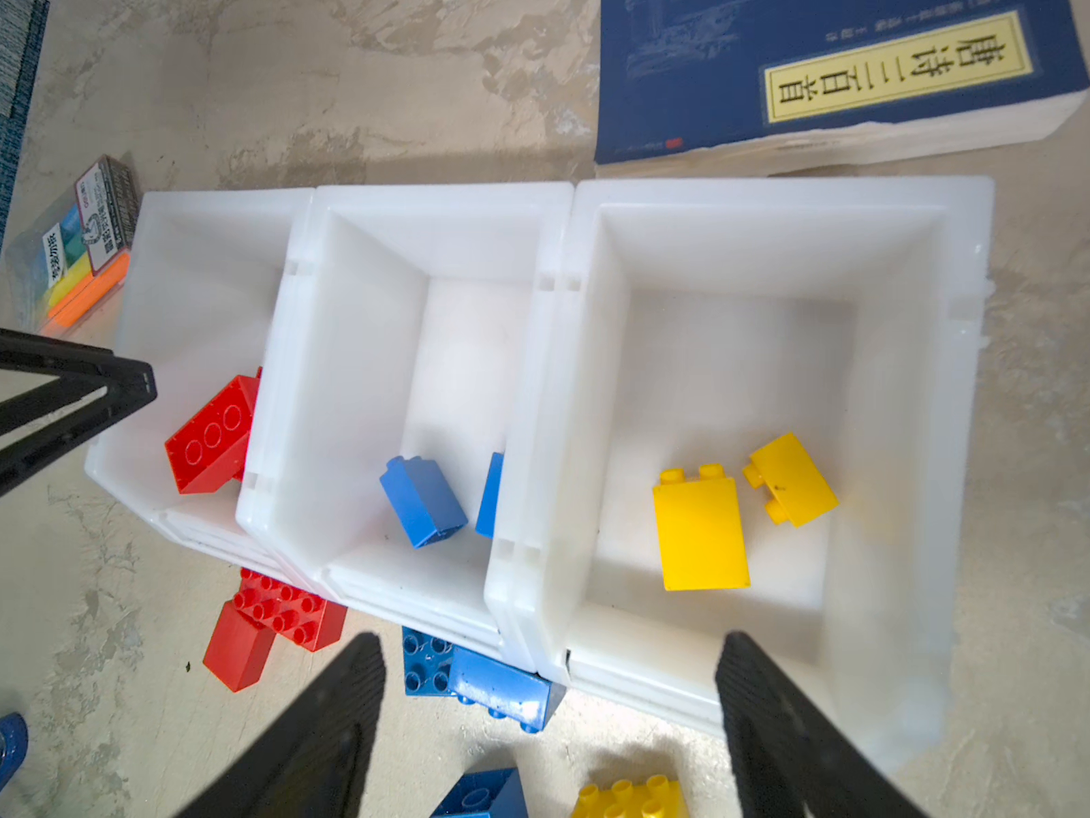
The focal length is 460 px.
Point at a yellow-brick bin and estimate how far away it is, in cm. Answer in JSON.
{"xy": [910, 425], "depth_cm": 13.3}
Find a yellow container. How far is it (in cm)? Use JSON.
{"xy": [966, 234], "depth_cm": 12.6}
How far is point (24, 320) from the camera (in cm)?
39.6
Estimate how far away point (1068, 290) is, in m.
0.179
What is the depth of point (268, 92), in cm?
34.6
